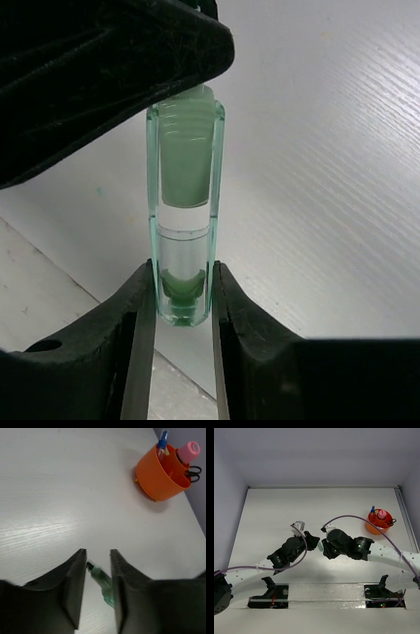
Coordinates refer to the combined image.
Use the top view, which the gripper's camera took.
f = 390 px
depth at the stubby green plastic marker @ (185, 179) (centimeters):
13.2
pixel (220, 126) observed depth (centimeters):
12.7
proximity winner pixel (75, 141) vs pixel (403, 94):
pixel (75, 141)
